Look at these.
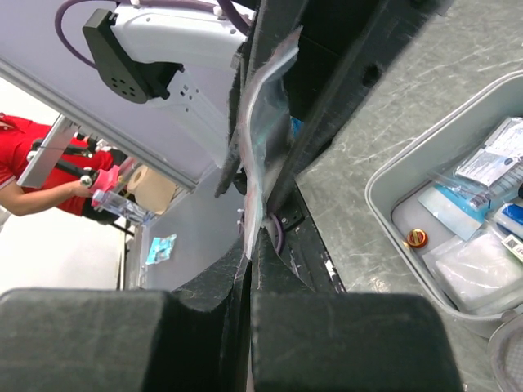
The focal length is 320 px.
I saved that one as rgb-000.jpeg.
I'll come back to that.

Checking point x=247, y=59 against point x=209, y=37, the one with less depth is point x=247, y=59.
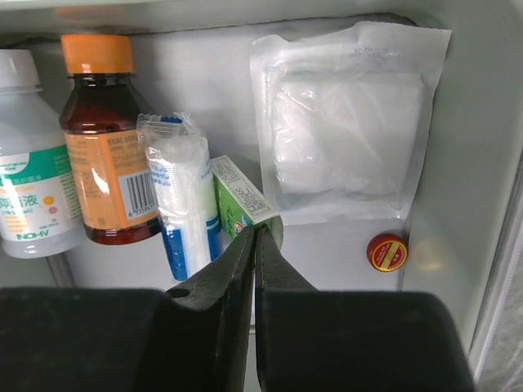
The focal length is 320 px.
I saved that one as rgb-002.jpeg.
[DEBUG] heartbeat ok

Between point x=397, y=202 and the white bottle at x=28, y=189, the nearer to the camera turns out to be the white bottle at x=28, y=189.
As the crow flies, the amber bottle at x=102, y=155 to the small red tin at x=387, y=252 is 17.2 cm.
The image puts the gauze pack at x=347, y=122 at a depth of 15.9 cm.
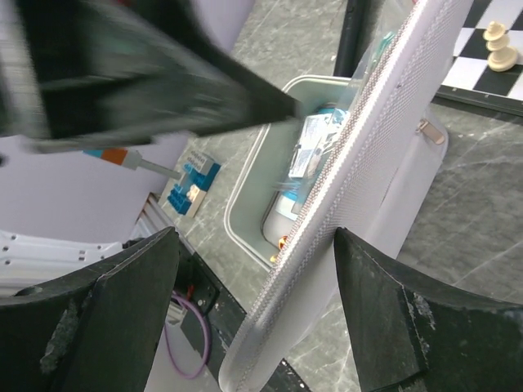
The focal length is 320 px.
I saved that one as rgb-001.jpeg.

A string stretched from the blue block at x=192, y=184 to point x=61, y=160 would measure 29.0 cm.
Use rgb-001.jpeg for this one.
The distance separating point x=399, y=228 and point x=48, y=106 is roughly 33.3 cm.
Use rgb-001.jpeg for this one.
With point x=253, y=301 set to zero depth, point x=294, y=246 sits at -38.5 cm.
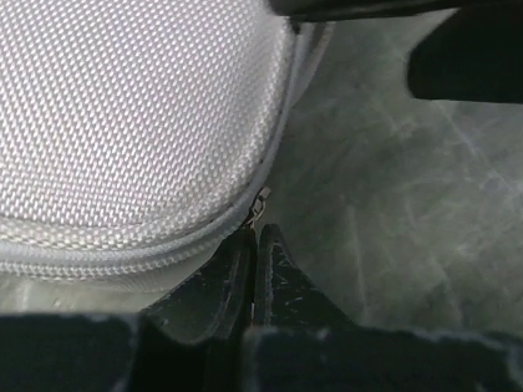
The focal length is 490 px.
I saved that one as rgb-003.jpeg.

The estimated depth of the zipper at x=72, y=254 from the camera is 10.3 cm.
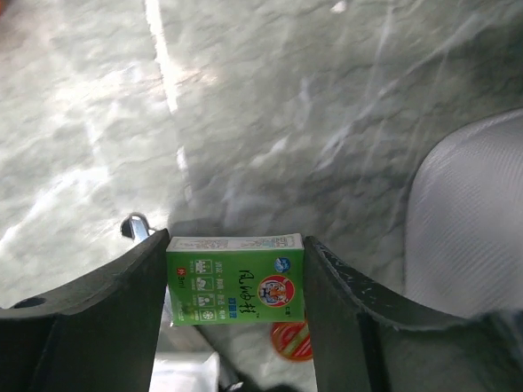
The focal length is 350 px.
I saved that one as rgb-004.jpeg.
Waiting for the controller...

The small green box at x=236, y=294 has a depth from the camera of 13.6 cm.
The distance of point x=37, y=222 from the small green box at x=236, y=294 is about 9.7 cm.
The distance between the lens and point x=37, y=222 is 15.3 cm.
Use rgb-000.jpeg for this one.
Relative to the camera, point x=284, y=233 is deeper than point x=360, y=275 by 14.1 cm.
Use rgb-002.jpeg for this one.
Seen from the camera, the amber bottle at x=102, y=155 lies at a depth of 14.3 cm.
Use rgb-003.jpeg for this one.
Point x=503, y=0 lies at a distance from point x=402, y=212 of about 14.0 cm.
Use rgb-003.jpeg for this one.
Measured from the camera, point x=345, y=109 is 20.7 cm away.
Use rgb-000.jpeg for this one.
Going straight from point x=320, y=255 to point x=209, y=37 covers 38.2 cm.
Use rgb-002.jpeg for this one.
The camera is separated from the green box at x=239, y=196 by 15.2 cm.
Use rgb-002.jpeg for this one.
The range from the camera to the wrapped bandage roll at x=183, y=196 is 15.8 cm.
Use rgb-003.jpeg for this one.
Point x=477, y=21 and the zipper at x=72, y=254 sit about 10.9 cm from each other.
